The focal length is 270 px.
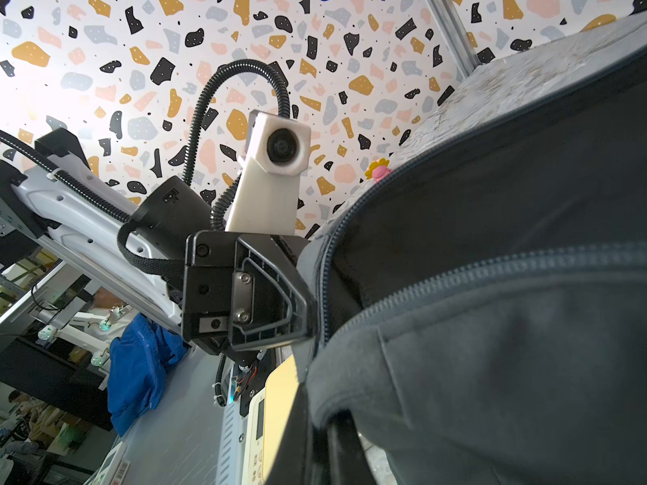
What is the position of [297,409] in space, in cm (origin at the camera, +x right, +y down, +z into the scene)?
(-0.7, 4.5, 7.8)

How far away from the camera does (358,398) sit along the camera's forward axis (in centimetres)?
7.1

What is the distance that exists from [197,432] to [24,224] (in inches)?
14.84

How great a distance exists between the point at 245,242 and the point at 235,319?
0.144 feet

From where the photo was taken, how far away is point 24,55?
1.776 feet

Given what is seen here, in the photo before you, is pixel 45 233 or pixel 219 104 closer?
pixel 45 233

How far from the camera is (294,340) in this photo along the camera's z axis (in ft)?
0.405

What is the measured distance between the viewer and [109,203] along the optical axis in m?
0.286

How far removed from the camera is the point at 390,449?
0.265ft

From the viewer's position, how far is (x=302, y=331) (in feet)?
0.378

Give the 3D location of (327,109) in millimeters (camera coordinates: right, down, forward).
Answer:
(10, -317, 689)

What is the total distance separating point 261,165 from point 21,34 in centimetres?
75.8

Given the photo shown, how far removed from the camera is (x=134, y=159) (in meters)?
0.634

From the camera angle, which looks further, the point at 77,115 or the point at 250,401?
the point at 77,115

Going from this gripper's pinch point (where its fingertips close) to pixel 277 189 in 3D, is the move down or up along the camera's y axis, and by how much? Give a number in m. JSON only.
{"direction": "up", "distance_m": 0.083}

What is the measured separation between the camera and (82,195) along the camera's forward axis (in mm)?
277

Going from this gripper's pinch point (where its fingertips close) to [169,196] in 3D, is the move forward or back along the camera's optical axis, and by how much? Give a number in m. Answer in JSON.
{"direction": "forward", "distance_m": 0.130}

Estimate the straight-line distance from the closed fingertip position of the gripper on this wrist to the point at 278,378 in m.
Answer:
0.279

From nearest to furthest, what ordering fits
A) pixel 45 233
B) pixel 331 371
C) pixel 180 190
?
1. pixel 331 371
2. pixel 180 190
3. pixel 45 233

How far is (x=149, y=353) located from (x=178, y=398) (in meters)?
0.170

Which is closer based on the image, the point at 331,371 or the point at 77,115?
the point at 331,371

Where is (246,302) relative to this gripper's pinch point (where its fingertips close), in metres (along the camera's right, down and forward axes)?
(-0.044, -0.016, 0.069)

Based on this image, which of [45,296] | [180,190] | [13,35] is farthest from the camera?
[45,296]

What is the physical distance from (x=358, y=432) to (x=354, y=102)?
2.410ft

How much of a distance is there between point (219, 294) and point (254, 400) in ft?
0.902

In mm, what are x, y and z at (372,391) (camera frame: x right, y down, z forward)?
(12, 36, 71)

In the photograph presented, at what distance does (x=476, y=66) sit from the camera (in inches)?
27.52
